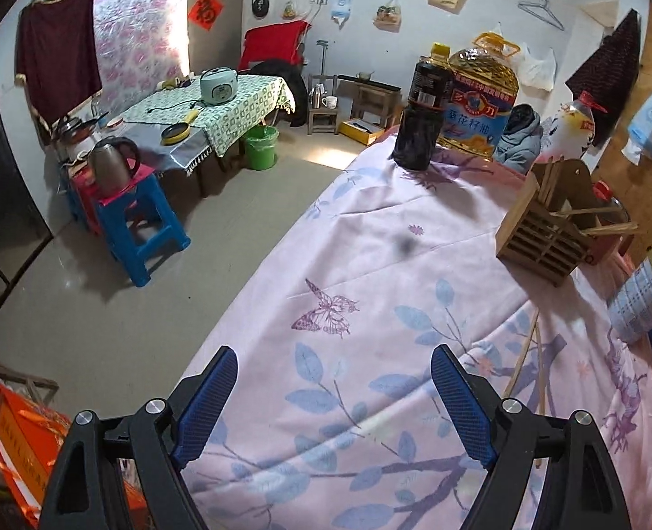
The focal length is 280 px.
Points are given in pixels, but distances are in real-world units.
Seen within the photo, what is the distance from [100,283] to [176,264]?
48.7cm

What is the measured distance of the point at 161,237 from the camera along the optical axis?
1.18 meters

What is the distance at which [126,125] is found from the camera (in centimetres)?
127.0

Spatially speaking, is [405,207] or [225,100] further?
[225,100]

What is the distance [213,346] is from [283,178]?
5.337ft

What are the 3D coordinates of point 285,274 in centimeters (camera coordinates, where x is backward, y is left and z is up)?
(-32.8, 4.8, -1.1)

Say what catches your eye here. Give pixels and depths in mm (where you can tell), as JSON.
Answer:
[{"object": "large cooking oil jug", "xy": [479, 97], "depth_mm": 425}, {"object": "slatted wooden chopstick holder", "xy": [543, 233], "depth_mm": 325}, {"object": "blue-and-white canister", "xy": [648, 296]}, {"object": "dark soy sauce bottle", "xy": [420, 115], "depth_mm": 446}, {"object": "pink floral tablecloth", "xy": [379, 283], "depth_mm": 337}]

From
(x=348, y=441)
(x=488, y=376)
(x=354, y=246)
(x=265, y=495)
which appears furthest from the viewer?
(x=354, y=246)

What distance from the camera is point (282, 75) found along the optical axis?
1912 millimetres

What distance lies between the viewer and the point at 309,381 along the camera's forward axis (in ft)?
0.83

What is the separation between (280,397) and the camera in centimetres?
23.9

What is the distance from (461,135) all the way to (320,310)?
1.577 ft

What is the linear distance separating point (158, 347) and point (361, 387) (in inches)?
41.79

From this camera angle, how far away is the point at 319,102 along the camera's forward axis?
2066mm

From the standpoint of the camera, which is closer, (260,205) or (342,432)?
(342,432)

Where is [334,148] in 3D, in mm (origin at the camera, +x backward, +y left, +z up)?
(-2080, -63, 918)

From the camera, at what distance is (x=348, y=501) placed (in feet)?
0.58

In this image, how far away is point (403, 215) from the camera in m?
0.43
